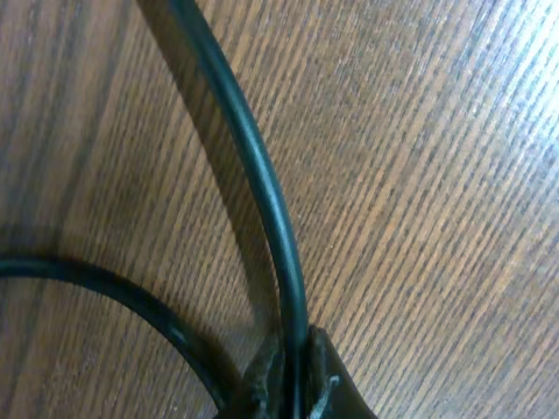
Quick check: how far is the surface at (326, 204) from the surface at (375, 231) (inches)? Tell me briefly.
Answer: About 0.5 in.
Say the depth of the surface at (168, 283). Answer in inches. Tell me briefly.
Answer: Approximately 4.1 in.
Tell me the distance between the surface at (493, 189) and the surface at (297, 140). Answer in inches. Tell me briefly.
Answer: Just about 1.8 in.
